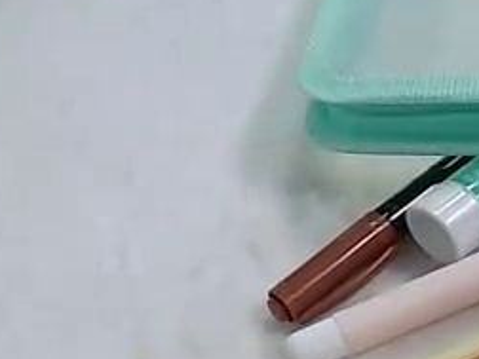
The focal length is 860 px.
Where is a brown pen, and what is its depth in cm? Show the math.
Location: (365, 247)
Opposite edges: (359, 220), (390, 258)
Apparent size = sqrt((390 - 359)^2 + (258 - 220)^2) = 49 px
Real size: about 1.4 cm
Depth = focal length * real size / apparent size = 860 * 1.4 / 49 = 24.6 cm
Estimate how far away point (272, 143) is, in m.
0.29
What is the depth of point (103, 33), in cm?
36.6
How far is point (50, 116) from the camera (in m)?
0.34
